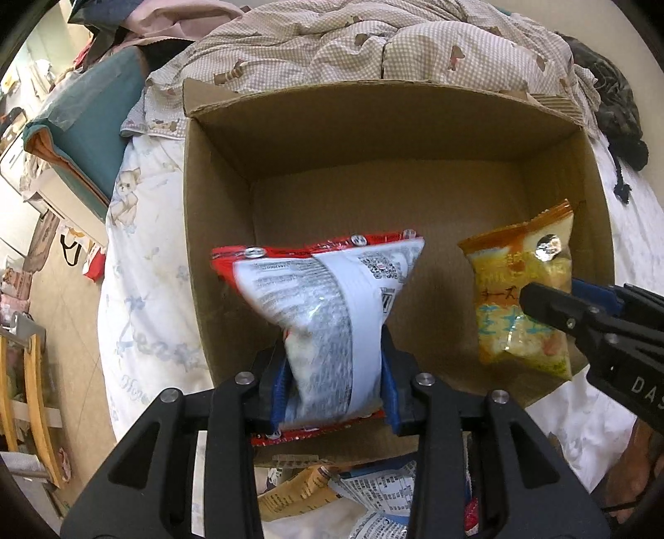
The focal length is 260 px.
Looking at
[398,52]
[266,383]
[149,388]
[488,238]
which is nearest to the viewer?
[266,383]

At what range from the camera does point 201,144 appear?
10.5 centimetres

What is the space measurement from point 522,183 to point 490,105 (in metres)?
0.14

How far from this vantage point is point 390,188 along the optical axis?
198 millimetres

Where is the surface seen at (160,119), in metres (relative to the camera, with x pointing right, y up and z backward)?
(-0.327, 0.277, -0.341)

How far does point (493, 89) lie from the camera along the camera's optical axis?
24.7cm

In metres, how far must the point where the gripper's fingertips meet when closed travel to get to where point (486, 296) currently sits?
0.10

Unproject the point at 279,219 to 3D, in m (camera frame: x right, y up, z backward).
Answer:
(-0.043, 0.037, -0.196)

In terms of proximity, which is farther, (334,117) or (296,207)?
(296,207)

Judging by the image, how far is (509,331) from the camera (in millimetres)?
127

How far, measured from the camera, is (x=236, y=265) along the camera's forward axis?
0.279 ft

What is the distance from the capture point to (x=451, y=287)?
0.20 metres

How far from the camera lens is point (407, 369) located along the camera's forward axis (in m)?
0.08

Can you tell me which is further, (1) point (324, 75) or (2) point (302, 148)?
(1) point (324, 75)

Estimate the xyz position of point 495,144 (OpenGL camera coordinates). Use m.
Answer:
(0.136, 0.102, -0.166)

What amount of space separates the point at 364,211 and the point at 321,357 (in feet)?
0.47

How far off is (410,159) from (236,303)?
0.17m

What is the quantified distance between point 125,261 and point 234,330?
0.24m

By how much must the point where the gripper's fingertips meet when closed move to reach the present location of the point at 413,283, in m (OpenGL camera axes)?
(0.063, 0.021, -0.066)

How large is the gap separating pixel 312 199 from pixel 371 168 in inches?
2.18

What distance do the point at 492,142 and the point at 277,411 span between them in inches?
8.92

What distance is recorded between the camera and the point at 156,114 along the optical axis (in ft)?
1.15

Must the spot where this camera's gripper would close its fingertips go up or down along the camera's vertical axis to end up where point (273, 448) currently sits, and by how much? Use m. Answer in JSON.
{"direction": "down", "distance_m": 0.061}

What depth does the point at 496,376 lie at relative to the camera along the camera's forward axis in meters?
0.14

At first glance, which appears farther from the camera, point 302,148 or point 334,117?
point 302,148

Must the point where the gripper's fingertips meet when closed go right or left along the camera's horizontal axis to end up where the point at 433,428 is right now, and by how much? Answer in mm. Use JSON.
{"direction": "right", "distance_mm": 26}

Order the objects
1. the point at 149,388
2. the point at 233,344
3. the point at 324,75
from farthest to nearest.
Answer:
the point at 324,75, the point at 149,388, the point at 233,344
